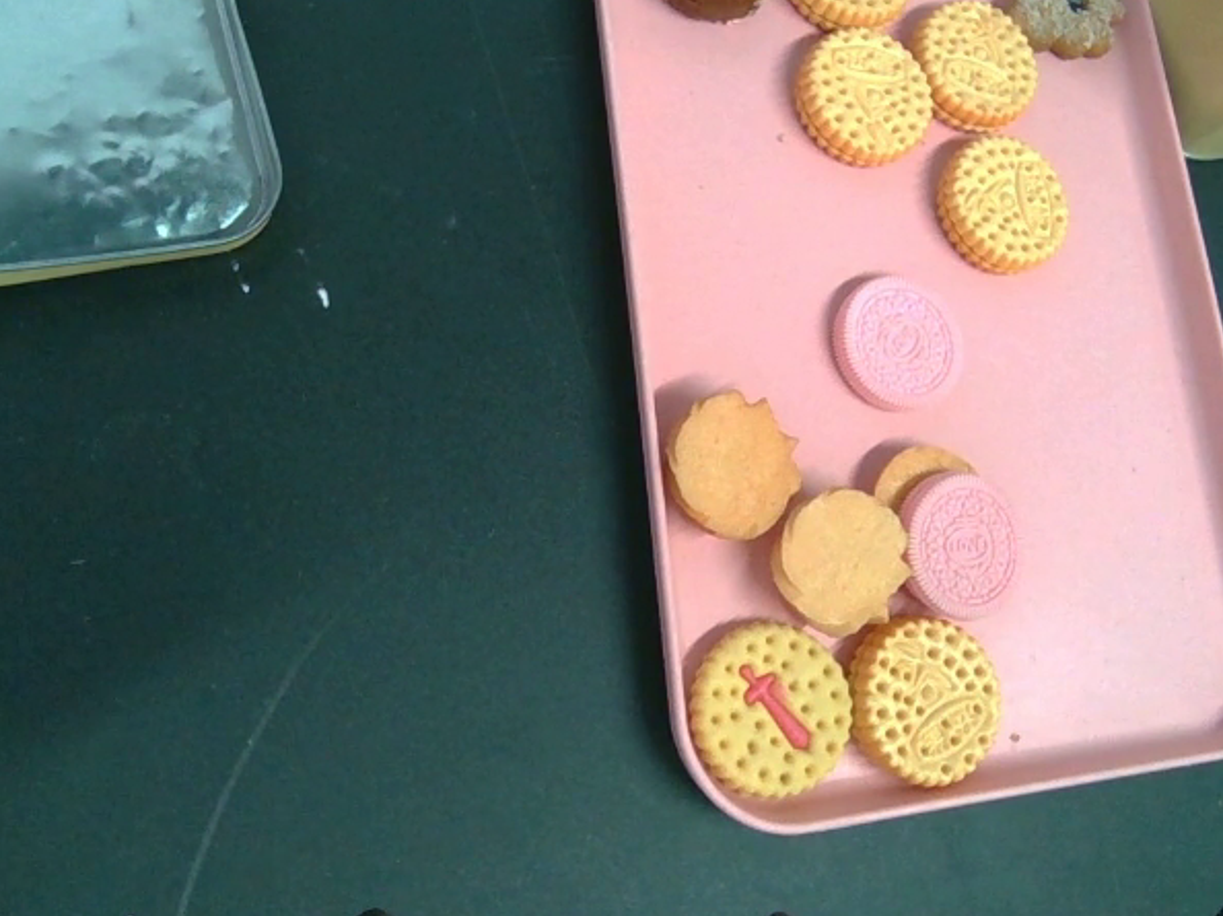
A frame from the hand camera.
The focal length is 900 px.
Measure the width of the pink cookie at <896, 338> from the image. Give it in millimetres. The pink cookie at <896, 338>: about 44 millimetres.
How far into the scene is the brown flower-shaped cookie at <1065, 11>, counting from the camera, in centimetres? Estimated at 32.4 centimetres.
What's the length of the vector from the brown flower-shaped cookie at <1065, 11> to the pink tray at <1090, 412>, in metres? I get 0.149 metres.
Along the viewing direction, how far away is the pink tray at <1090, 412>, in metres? Approximately 0.305 metres.
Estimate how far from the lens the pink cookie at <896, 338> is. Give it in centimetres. That's 28.3 centimetres.
